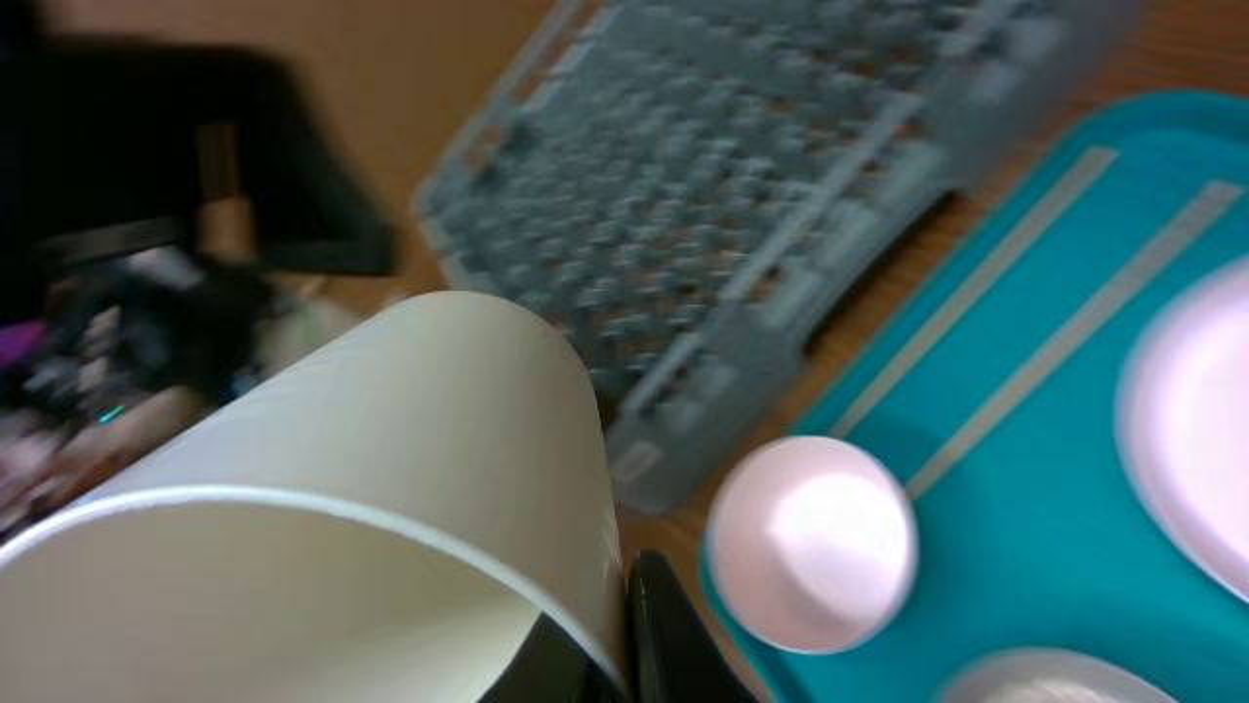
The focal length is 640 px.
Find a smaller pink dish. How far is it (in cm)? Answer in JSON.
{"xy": [812, 518], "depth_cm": 39.1}
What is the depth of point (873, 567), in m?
0.343
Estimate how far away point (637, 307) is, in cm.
56.5
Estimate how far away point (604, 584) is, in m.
0.078
